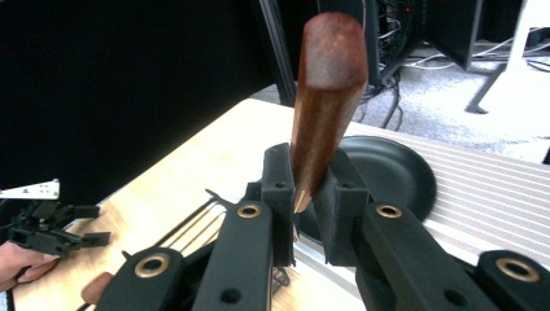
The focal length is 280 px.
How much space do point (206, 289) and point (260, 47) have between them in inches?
63.76

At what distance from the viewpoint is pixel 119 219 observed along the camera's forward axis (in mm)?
526

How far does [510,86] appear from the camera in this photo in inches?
54.94

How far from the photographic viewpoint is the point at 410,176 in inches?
15.46

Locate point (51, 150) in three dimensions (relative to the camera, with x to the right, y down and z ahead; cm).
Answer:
(-77.4, -1.5, 97.0)

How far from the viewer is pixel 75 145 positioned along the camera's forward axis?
3.353 feet

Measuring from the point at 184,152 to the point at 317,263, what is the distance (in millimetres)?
414

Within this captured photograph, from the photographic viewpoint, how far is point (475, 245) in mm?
314

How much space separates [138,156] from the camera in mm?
1199

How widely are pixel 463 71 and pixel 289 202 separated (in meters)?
1.948

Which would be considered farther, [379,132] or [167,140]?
[167,140]

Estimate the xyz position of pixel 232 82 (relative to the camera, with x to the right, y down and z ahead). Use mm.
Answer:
(-217, -380, 1469)

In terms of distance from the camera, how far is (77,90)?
3.207 ft

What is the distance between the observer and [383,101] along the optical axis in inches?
63.53

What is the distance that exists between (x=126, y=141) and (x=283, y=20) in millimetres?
1066

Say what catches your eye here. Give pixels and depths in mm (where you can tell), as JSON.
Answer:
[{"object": "plate", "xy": [394, 172], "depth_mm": 410}, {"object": "fork", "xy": [327, 97]}]

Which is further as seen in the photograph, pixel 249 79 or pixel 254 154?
pixel 249 79

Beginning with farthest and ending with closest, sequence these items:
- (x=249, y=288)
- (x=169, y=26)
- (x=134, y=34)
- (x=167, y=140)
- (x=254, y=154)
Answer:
(x=167, y=140) > (x=169, y=26) > (x=134, y=34) > (x=254, y=154) > (x=249, y=288)
